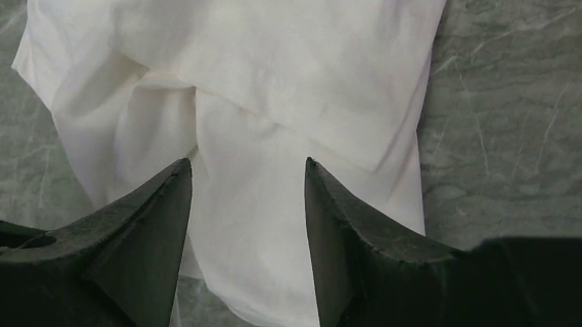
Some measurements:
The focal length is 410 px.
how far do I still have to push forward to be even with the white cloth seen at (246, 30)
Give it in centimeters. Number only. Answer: 11.1
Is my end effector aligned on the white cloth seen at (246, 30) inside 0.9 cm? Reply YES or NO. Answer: NO
